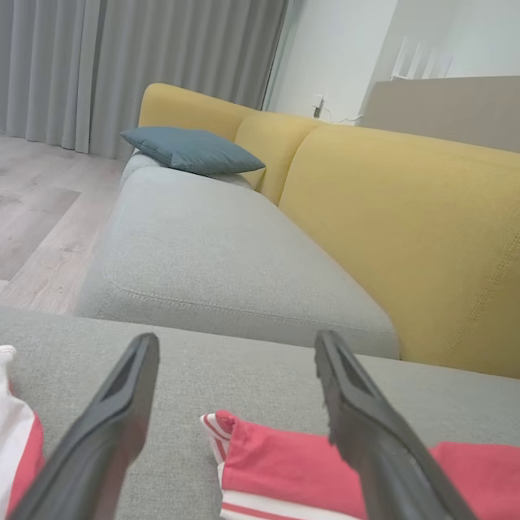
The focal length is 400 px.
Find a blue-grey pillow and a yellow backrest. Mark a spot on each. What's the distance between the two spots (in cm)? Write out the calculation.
Blue-grey pillow: pixel (192, 151), depth ≈ 160.5 cm
Yellow backrest: pixel (484, 236), depth ≈ 63.9 cm
Gap in the image plane ≈ 78.0 cm
Depth gap = 160.5 − 63.9 = 96.6 cm
Straight-line distance = √(gap in the image plane² + depth gap²) = √(78.0² + 96.6²) = 124.2 cm
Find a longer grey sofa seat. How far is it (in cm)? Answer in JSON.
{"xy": [246, 376], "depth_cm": 38.4}
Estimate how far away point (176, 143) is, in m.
1.624
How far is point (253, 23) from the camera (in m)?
3.208
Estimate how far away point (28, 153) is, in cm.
281.6
